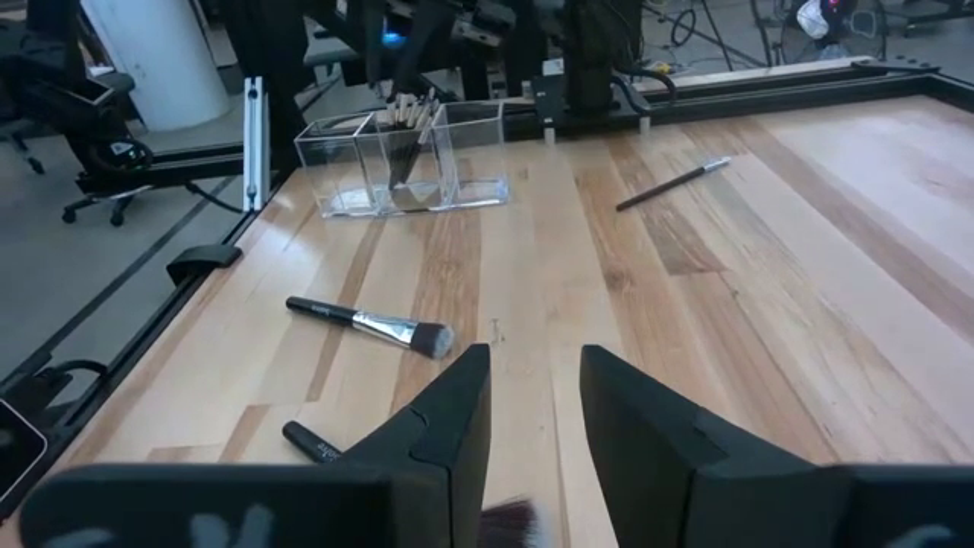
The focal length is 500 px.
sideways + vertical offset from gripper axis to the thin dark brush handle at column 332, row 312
You'd move 0.116 m left and 0.084 m down.
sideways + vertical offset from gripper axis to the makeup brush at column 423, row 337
It's 0.050 m left and 0.084 m down.
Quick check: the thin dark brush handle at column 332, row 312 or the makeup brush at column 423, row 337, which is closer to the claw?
That's the makeup brush.
